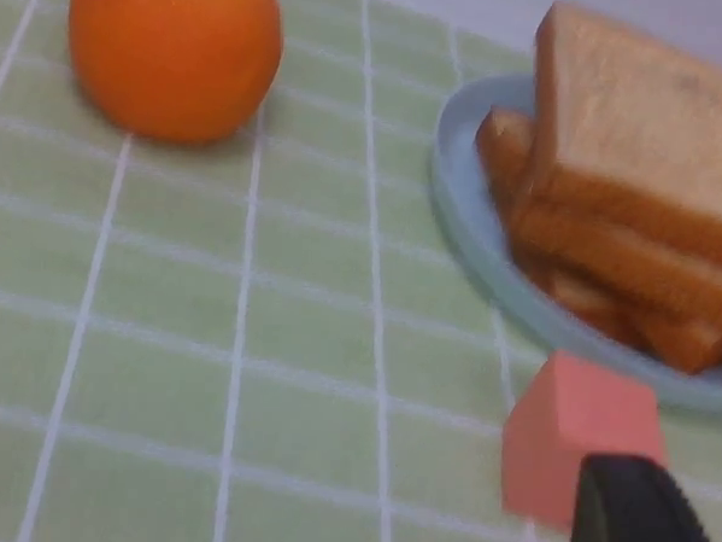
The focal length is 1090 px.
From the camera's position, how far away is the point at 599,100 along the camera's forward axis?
394 mm

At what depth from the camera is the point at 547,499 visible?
31.2cm

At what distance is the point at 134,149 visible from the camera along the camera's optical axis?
380 millimetres

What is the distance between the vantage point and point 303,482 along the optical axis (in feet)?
0.967

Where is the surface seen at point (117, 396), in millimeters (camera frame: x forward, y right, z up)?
(292, -66, -34)

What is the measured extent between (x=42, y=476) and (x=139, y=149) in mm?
149

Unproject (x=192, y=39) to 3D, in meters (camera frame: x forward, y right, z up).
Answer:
(0.353, -0.055, 0.076)

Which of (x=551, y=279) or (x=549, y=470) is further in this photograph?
(x=551, y=279)

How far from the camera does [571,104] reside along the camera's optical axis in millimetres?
387

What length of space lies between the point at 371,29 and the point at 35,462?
320 mm

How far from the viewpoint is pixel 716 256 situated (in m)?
0.369

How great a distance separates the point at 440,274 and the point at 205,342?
0.107 m

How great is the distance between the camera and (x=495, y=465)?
0.331 meters

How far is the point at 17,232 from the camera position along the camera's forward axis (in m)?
0.326

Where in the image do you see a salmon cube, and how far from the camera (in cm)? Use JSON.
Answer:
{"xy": [562, 417], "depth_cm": 30.4}

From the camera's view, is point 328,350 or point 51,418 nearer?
point 51,418

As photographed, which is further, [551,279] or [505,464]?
[551,279]

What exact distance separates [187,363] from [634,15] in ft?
1.193
